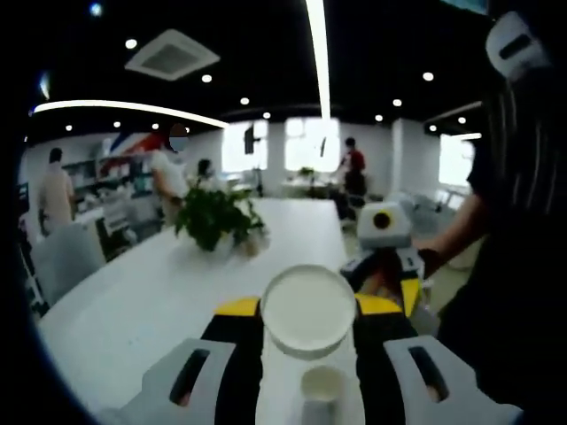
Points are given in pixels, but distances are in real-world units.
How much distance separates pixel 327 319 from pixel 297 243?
0.886m

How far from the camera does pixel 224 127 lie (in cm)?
514.6

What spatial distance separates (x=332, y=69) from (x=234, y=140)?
3772 millimetres

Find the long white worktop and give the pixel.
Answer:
(133, 310)

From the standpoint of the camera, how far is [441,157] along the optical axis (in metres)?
3.916

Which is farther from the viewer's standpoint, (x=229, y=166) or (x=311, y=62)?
(x=229, y=166)

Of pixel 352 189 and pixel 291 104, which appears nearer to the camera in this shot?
pixel 352 189

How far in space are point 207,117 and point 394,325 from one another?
5616 millimetres

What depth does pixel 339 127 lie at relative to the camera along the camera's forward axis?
15.913ft

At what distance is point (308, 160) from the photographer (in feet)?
16.965

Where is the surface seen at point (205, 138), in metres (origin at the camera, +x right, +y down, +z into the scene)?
(-3.274, -2.642, 5.269)

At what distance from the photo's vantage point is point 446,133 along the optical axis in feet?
12.084

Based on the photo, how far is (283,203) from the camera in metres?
1.859

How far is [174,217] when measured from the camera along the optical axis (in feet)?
4.319

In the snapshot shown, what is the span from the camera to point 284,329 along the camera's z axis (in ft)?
0.270

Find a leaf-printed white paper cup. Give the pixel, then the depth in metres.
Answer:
(308,310), 0.091 metres

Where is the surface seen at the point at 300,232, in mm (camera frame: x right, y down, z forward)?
(-15, 85, 1107)

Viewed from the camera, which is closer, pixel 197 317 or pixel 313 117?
pixel 197 317

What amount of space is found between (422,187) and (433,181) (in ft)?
1.380

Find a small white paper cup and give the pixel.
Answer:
(322, 386)
